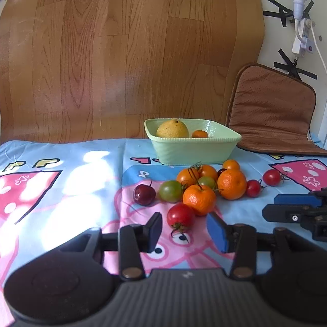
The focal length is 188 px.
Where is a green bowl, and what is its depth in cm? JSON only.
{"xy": [195, 151], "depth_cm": 31.5}
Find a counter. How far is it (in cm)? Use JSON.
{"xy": [82, 181], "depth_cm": 25.3}
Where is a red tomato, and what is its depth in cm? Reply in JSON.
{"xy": [180, 216], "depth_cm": 18.5}
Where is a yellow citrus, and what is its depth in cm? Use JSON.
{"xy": [172, 129], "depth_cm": 35.1}
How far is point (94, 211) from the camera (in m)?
0.203
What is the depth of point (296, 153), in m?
0.436
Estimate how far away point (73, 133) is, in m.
0.413
